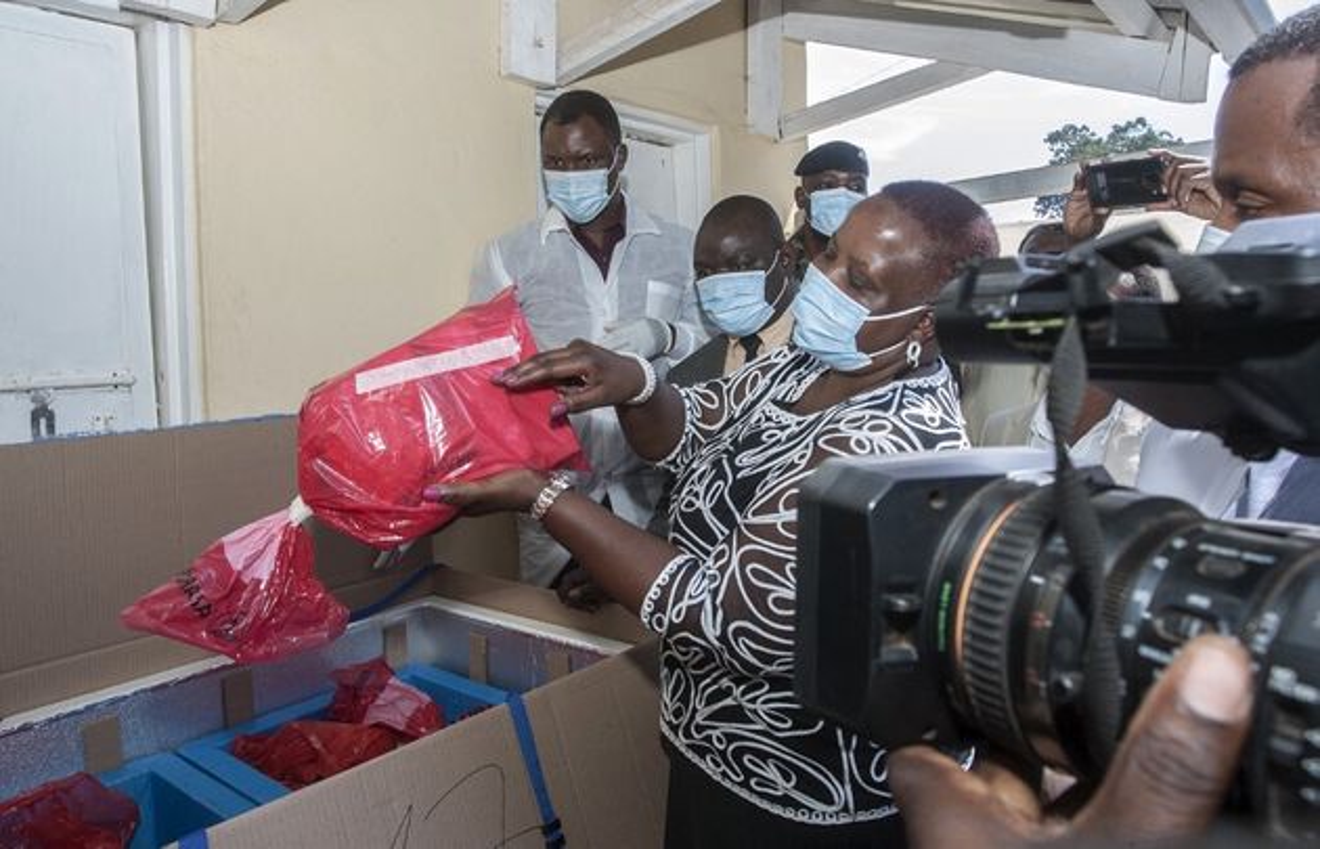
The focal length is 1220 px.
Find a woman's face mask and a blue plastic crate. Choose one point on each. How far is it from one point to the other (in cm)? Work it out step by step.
Woman's face mask: pixel (837, 323), depth ≈ 136.7 cm
Blue plastic crate: pixel (313, 707), depth ≈ 192.4 cm
Difference across the image ≈ 93.2 cm
Depth difference = 192.4 - 136.7 = 55.7 cm
Total distance = √(difference across the image² + depth difference²) = √(93.2² + 55.7²) = 108.6 cm
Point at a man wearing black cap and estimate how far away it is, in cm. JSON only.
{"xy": [826, 196], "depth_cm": 270.5}
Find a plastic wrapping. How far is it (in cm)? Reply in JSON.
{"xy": [365, 481], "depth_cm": 140.0}
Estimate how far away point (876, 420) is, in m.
1.25
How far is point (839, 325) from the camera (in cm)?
136.6
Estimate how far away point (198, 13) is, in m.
2.10
